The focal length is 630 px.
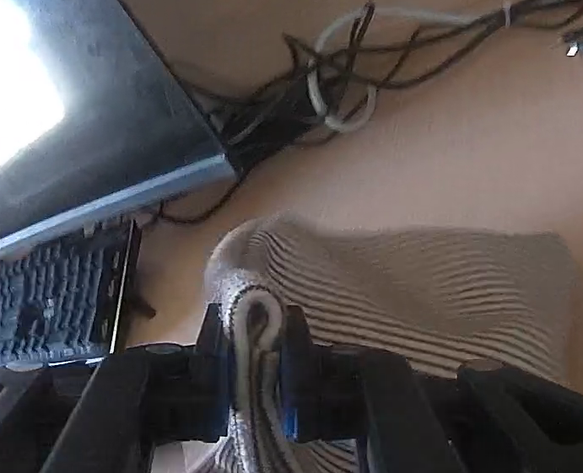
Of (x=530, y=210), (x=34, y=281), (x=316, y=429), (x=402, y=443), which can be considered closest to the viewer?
(x=402, y=443)

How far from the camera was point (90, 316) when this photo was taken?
54.6 cm

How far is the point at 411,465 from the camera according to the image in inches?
2.54

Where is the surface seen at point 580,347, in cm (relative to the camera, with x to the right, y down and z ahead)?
(14.6, 5.8, 29.0)

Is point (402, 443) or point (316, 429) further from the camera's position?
point (316, 429)

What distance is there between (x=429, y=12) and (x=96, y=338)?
0.402 m

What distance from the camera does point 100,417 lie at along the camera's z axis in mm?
74

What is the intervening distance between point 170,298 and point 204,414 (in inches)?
18.41

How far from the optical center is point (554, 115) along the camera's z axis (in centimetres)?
40.1

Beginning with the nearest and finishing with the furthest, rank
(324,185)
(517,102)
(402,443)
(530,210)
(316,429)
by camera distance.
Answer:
(402,443), (316,429), (530,210), (517,102), (324,185)

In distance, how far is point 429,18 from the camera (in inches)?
19.85

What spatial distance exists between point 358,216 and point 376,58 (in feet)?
0.557

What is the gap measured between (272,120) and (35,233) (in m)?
0.261

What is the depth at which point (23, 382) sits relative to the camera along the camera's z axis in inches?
3.18

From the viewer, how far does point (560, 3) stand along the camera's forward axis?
0.447m

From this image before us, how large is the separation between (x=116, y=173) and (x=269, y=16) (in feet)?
0.745

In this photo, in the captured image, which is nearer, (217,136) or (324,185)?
(217,136)

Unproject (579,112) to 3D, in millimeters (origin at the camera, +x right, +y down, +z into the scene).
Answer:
(196, -80, 388)

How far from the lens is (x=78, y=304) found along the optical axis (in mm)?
564

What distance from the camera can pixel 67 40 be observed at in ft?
1.287

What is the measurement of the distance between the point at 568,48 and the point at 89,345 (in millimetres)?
467

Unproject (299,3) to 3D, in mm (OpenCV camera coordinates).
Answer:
(8, -217, 558)
